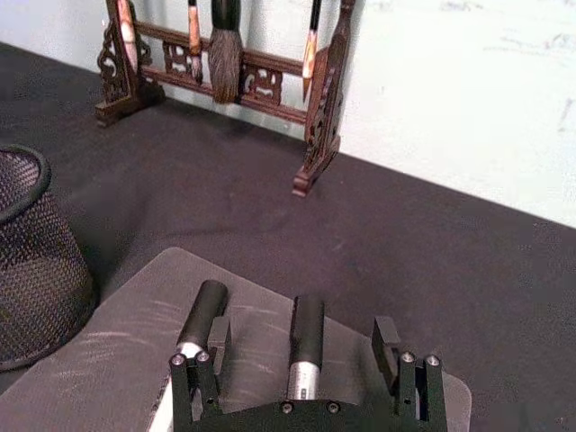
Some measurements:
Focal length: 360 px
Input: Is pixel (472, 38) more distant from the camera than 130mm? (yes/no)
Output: Yes
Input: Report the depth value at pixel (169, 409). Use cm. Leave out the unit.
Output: 17.4
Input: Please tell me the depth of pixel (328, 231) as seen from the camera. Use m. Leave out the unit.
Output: 0.306
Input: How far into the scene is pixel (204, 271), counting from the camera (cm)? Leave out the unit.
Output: 26.2
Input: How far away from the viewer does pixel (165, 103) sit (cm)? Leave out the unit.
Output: 47.2
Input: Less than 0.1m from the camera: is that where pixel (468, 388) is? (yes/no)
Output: No
